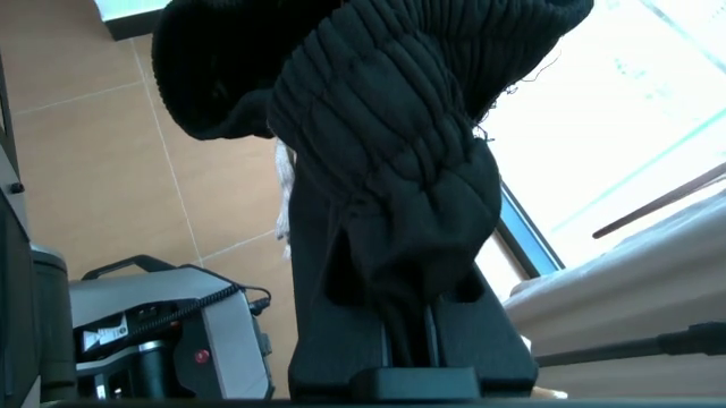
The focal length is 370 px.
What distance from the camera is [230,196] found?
1.224 metres

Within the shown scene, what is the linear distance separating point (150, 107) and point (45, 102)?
0.357 metres

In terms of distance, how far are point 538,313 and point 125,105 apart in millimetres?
1513

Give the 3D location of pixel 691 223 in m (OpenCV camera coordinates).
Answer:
(0.470, 0.027, 0.515)

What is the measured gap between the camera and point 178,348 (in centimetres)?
82.9

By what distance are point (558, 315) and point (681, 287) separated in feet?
1.053

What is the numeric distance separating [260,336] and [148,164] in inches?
29.15

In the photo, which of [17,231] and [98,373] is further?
[98,373]

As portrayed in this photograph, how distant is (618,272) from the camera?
65.0cm

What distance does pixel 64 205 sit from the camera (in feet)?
3.712

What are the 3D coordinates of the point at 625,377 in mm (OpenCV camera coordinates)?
(536, 353, 734)

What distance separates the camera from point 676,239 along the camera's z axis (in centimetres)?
53.7

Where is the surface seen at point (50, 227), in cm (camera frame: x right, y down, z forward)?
(-94.7, 6.9, 109.4)

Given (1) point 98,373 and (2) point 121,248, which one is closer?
(1) point 98,373

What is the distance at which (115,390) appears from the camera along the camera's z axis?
756mm

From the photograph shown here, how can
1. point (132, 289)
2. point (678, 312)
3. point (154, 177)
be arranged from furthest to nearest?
point (154, 177), point (132, 289), point (678, 312)

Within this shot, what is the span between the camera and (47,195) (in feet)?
3.734

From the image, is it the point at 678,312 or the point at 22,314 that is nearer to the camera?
the point at 22,314

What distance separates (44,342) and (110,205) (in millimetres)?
961

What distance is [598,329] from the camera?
762mm

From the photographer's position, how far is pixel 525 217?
1.270m

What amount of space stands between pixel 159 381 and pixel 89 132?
0.941m

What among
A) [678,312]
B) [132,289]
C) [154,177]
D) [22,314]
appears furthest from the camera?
[154,177]
